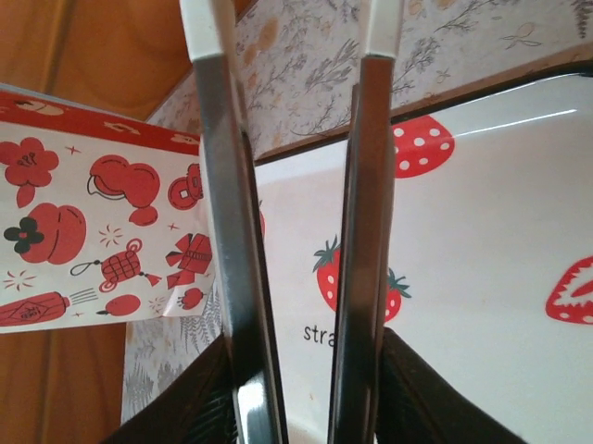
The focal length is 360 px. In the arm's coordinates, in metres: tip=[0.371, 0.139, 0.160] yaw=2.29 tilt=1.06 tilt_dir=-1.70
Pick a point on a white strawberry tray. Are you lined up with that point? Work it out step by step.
White strawberry tray: pixel (491, 249)
Spot straight below the gripper: (519, 326)
Error right in the picture ≈ -0.008 m
Error up in the picture ≈ 0.043 m
Picture right, in the arm's axes = (cos(yaw), sin(yaw)) = (cos(2.29), sin(2.29)) = (-0.659, 0.752)
Picture up, in the arm's axes = (-sin(yaw), cos(yaw)) = (-0.752, -0.659)
Move = error right · picture right + error up · picture up = -0.008 · (-0.659, 0.752) + 0.043 · (-0.752, -0.659) = (-0.027, -0.034) m
New position = tip + move = (0.371, 0.139) + (-0.027, -0.034) = (0.344, 0.105) m
Length of the move = √((-0.027)² + (-0.034)²) = 0.043 m
Lined up (within 0.02 m)? 0.043 ≥ 0.02, so no
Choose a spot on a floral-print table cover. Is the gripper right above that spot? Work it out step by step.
Floral-print table cover: pixel (297, 45)
Spot straight below the gripper: (519, 326)
Error right in the picture ≈ -0.164 m
Error up in the picture ≈ 0.277 m
Picture right, in the arm's axes = (cos(yaw), sin(yaw)) = (cos(2.29), sin(2.29)) = (-0.659, 0.752)
Picture up, in the arm's axes = (-sin(yaw), cos(yaw)) = (-0.752, -0.659)
Move = error right · picture right + error up · picture up = -0.164 · (-0.659, 0.752) + 0.277 · (-0.752, -0.659) = (-0.100, -0.306) m
New position = tip + move = (0.371, 0.139) + (-0.100, -0.306) = (0.271, -0.167) m
Length of the move = √((-0.100)² + (-0.306)²) = 0.322 m
Lined up (within 0.02 m)? 0.322 ≥ 0.02, so no
